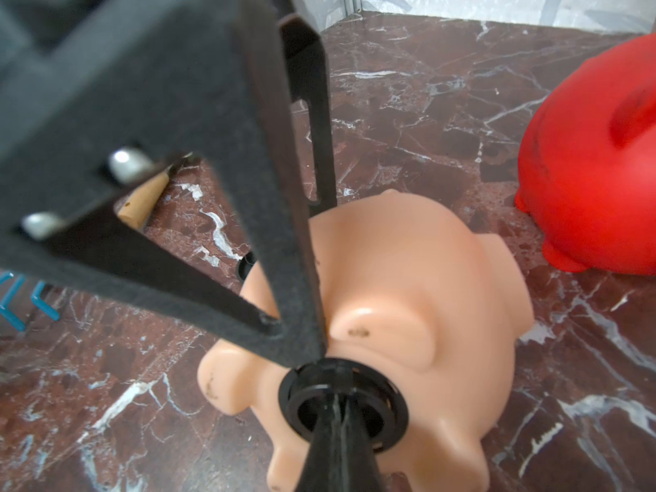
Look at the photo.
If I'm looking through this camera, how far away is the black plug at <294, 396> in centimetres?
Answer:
8.8
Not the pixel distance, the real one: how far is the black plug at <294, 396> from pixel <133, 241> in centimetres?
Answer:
6.1
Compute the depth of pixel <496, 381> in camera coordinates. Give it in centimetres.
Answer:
8.7
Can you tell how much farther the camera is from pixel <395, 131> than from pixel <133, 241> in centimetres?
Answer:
23.6
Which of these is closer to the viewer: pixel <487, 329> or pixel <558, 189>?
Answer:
pixel <487, 329>
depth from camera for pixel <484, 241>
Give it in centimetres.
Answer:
10.2
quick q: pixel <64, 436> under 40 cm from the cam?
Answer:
yes
